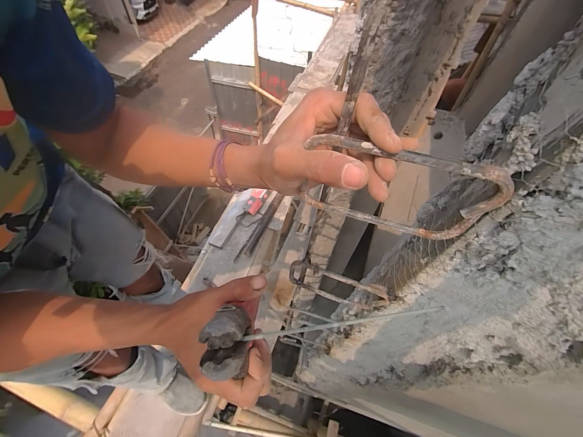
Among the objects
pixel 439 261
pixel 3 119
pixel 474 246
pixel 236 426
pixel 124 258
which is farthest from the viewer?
pixel 236 426

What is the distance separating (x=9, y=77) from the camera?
0.606ft

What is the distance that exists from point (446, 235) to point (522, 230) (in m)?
0.05

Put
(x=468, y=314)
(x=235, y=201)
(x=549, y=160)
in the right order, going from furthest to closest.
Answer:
(x=235, y=201)
(x=468, y=314)
(x=549, y=160)

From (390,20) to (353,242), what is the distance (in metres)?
0.95

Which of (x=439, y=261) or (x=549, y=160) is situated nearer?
(x=549, y=160)

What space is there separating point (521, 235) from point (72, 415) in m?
1.57

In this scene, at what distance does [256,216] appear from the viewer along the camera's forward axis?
1.45 meters

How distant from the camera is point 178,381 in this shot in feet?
3.11

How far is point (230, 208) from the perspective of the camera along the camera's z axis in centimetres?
153.8

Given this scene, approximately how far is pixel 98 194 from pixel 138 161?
11.95 inches

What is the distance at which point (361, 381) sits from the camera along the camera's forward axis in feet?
2.75

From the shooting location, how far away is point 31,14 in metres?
0.17

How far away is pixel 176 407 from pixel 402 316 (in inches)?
36.96

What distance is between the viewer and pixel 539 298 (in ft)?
0.81

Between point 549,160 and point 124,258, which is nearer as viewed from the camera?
point 549,160

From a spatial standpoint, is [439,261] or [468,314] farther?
[468,314]

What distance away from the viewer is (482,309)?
29.3 cm

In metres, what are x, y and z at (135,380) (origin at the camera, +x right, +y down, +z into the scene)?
(-0.443, 0.459, 0.756)

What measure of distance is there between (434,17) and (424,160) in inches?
24.37

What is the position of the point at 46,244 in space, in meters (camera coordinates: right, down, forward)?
(-0.373, 0.040, 0.406)

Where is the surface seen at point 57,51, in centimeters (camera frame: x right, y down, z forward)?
(-18.0, -12.9, 20.6)

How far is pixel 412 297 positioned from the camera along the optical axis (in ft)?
1.15
